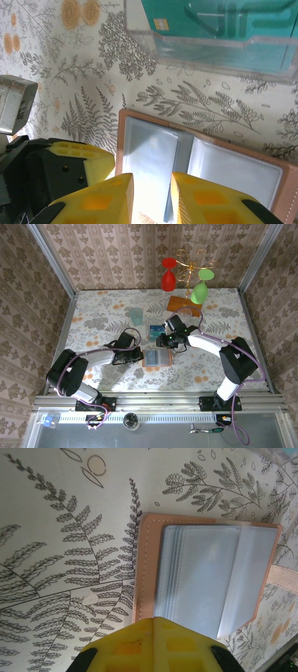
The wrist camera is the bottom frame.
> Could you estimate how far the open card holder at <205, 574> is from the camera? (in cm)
From the viewpoint of this photo, the open card holder at <205, 574> is 11.3 cm away.
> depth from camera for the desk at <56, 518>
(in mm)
From the lens, the desk at <56, 518> is about 68 mm away.
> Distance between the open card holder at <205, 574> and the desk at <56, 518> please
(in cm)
A string stretched from the open card holder at <205, 574> to the desk at <56, 518> would measure 8.6 cm.
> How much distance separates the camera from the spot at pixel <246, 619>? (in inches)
The camera is separated from the spot at pixel <246, 619> by 7.0 in.
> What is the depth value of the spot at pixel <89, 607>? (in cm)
In this image, the depth of the spot at pixel <89, 607> is roughly 8.6 cm.
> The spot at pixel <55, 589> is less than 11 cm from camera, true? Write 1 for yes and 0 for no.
1
